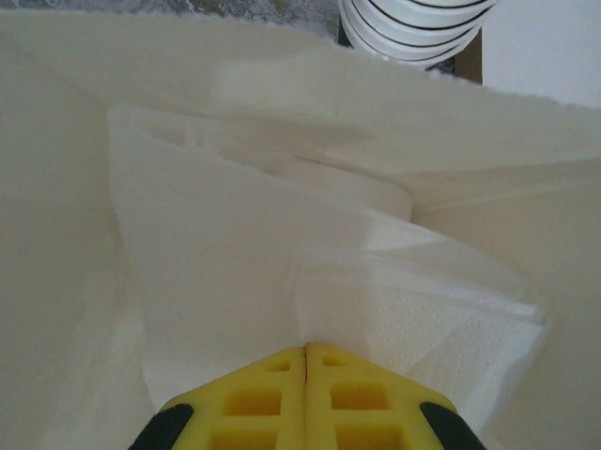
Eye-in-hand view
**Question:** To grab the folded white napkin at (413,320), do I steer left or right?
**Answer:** right

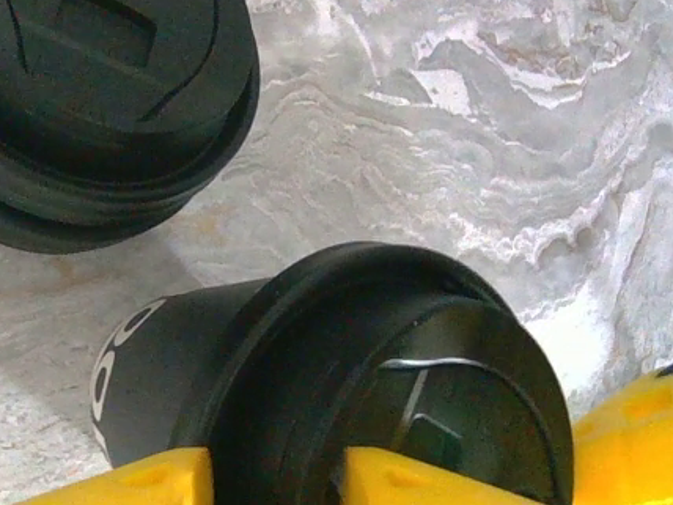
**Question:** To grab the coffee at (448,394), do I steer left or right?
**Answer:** right

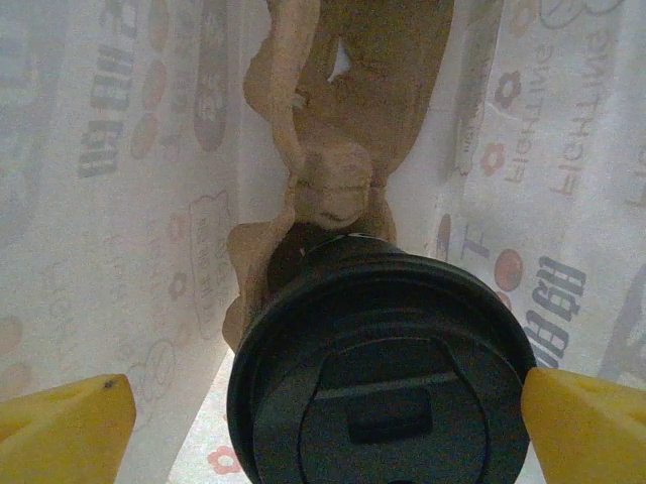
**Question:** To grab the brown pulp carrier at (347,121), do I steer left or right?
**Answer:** right

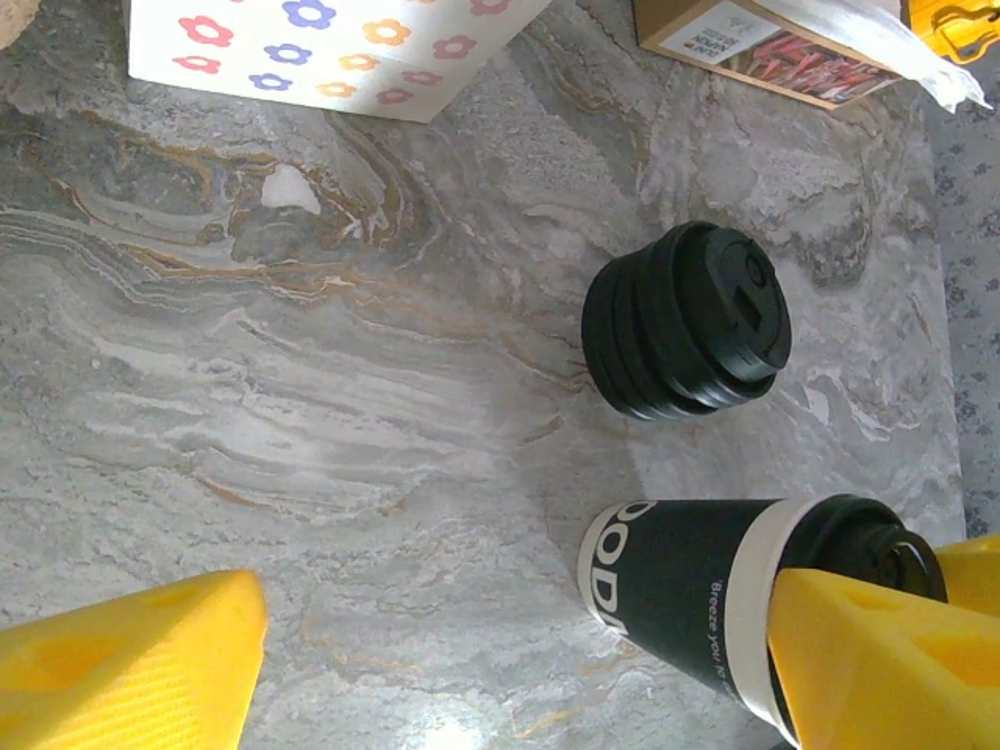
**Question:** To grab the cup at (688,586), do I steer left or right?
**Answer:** right

